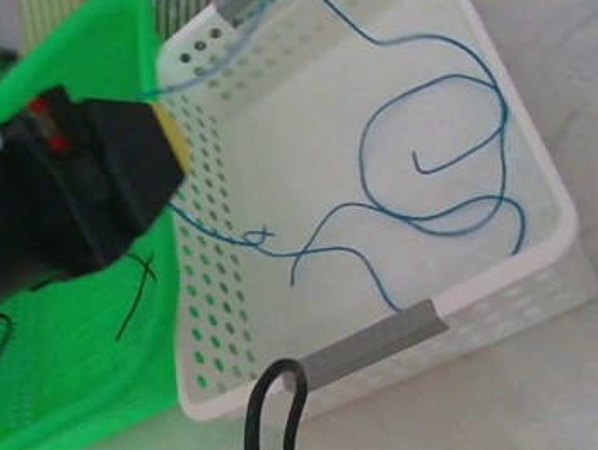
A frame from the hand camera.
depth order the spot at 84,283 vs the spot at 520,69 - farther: The spot at 84,283.
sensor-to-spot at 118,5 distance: 56 centimetres.
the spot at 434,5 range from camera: 47 centimetres.
